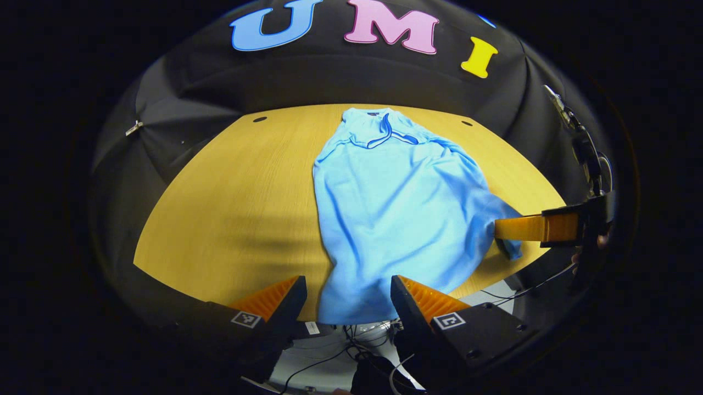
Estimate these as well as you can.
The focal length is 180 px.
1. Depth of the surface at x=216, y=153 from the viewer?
34 cm
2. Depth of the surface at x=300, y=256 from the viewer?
17 cm
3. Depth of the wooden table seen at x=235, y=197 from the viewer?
23 cm
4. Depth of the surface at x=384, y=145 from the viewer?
34 cm
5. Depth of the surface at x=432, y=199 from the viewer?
23 cm
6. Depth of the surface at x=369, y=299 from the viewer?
14 cm
